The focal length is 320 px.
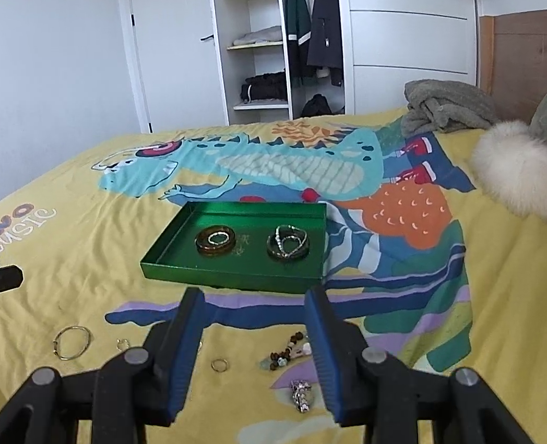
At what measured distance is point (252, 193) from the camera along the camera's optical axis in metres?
0.738

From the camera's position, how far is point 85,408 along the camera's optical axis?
0.063m

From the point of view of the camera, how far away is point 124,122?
8.131 ft

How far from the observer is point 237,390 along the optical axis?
335 millimetres

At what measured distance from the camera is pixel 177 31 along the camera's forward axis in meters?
2.130

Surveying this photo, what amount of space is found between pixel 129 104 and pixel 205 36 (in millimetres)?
934

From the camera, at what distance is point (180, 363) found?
0.083 metres

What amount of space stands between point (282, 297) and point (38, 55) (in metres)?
2.266

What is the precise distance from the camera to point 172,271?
49.4 cm

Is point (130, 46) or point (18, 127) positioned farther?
point (130, 46)

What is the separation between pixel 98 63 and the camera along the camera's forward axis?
6.746ft

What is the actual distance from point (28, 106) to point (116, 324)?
1.980 m

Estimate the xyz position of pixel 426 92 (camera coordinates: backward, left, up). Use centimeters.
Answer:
(-81.1, -45.7, 37.6)

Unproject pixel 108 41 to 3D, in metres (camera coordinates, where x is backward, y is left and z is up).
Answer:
(-2.097, 1.354, 1.500)

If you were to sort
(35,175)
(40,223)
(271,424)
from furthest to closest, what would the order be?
1. (35,175)
2. (40,223)
3. (271,424)

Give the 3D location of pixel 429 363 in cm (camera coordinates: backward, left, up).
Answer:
(-29.6, -17.1, -15.5)

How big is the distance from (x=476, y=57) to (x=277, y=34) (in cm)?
113.3

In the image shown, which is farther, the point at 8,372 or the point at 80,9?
the point at 80,9

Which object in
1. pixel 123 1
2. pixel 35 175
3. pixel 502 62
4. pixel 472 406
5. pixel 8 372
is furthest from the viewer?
pixel 123 1

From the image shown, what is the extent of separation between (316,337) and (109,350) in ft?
1.330

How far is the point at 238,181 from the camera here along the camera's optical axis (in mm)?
810

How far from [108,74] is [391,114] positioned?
2.226 m

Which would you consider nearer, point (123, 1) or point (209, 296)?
point (209, 296)
